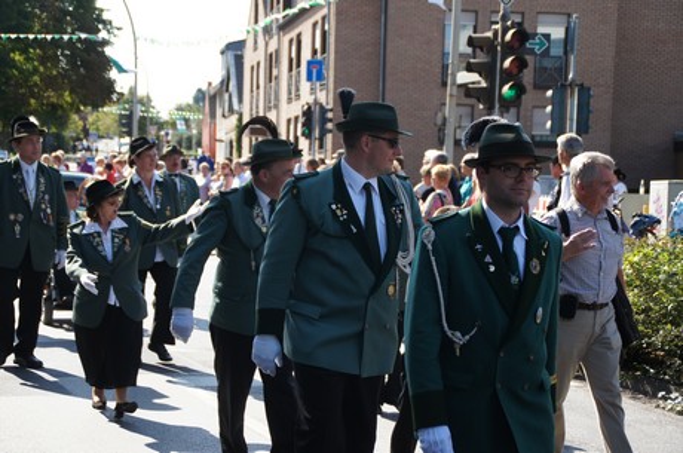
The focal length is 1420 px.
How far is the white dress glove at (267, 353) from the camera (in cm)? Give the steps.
Endpoints: (270, 334), (270, 376)
Real size ~ 16.5 cm
Apparent size = 376 - 334 = 42 px
Distance from the camera = focal length * real size / apparent size = 1420 * 16.5 / 42 = 557.9 cm
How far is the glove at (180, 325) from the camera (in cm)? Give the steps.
Endpoints: (182, 307), (182, 342)
Real size ~ 17.4 cm
Apparent size = 342 - 307 = 35 px
Distance from the camera = focal length * real size / apparent size = 1420 * 17.4 / 35 = 705.9 cm
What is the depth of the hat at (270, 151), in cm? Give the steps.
Endpoints: (246, 161), (301, 150)
Real size ~ 28.2 cm
Apparent size = sqrt((301 - 246)**2 + (161 - 150)**2) = 56 px
Distance from the camera = focal length * real size / apparent size = 1420 * 28.2 / 56 = 715.1 cm
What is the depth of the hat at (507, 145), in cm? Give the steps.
Endpoints: (466, 163), (548, 158)
Real size ~ 26.6 cm
Apparent size = sqrt((548 - 466)**2 + (163 - 158)**2) = 82 px
Distance from the camera = focal length * real size / apparent size = 1420 * 26.6 / 82 = 460.6 cm
